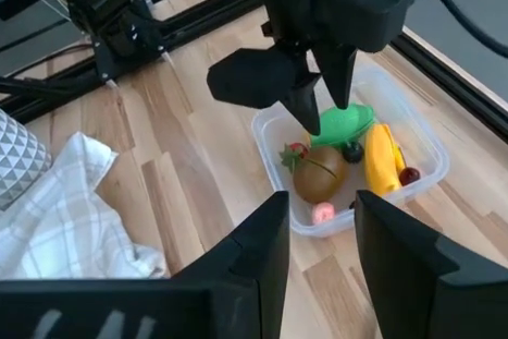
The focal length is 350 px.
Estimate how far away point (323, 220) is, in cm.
36.6
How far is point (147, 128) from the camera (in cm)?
53.9
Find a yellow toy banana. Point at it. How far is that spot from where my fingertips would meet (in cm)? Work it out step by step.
Where the fingertips would meet: at (327, 204), depth ≈ 10.9 cm
Yellow toy banana: at (384, 160), depth ≈ 38.2 cm
Forward = object depth − fingertip depth = 38.2 − 10.9 = 27.3 cm
Right of the fingertips ≈ 8.8 cm
Down from the fingertips ≈ -0.1 cm
Total distance = √(forward² + right² + down²) = √(27.3² + 8.8² + (-0.1)²) = 28.7 cm
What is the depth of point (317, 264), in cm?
37.1
